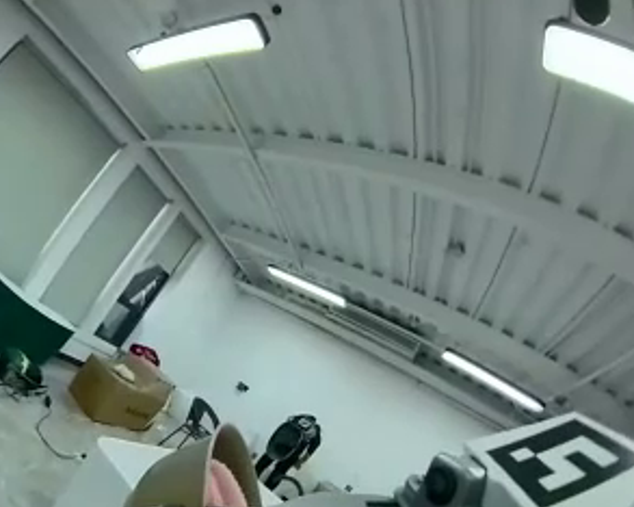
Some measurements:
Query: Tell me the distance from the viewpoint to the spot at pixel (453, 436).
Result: 13.2 ft
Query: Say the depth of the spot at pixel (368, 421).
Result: 13.9 ft
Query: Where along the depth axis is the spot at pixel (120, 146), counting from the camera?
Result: 11.1 ft
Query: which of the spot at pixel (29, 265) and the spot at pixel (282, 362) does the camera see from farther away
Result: the spot at pixel (282, 362)
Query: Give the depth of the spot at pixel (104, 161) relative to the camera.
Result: 10.6 ft
